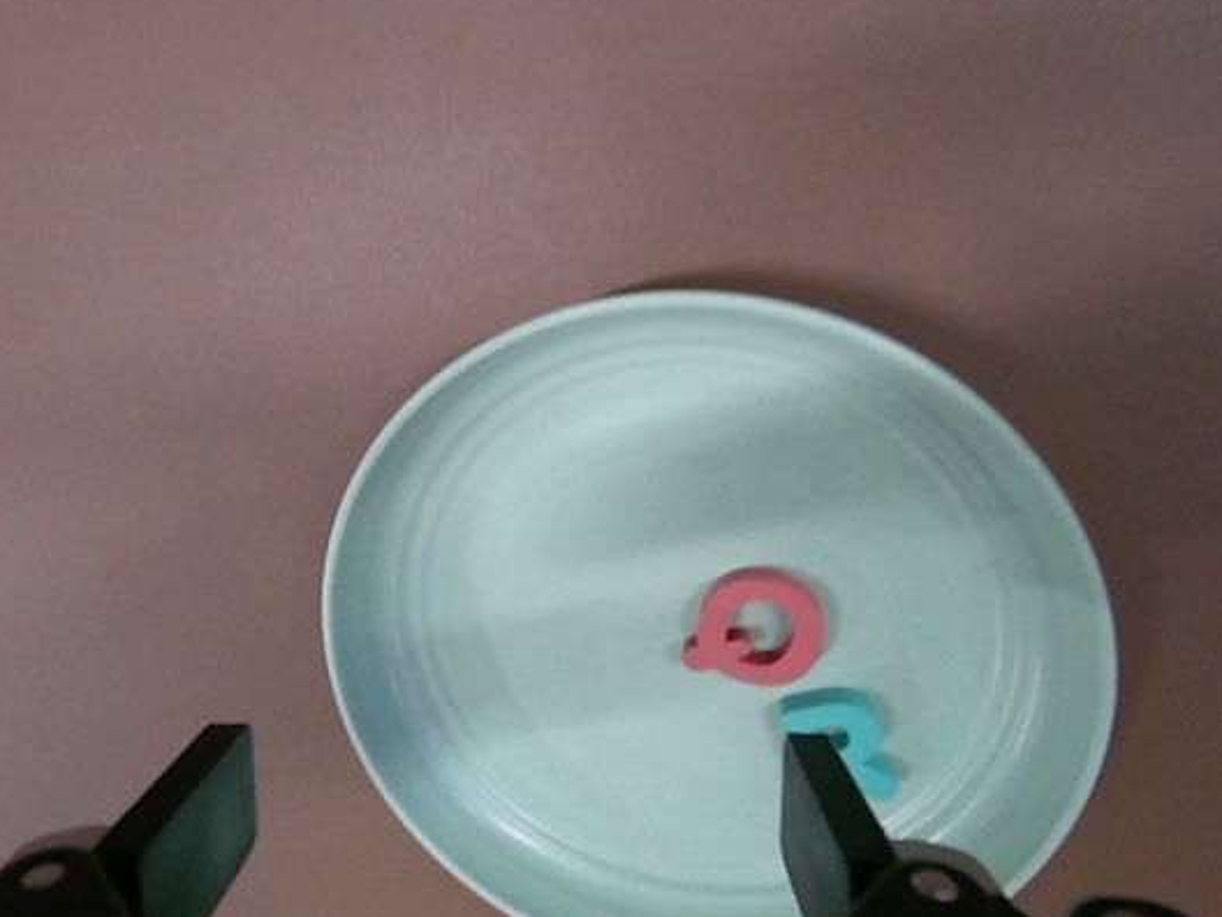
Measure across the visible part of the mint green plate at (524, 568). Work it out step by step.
Actual span ~ 19.6 cm
Opposite edges: (358, 749), (1067, 505)
Span in the image = sqrt((1067 - 358)**2 + (749 - 505)**2) = 750 px
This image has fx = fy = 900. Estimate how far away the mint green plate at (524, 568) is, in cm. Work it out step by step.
Distance from the camera = focal length * actual span / span in the image = 900 * 19.6 / 750 = 23.5 cm
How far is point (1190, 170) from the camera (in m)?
0.196
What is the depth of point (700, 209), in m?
0.220
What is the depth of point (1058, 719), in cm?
21.8
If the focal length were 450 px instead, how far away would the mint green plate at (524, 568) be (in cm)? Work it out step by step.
Distance from the camera = focal length * actual span / span in the image = 450 * 19.6 / 750 = 11.8 cm
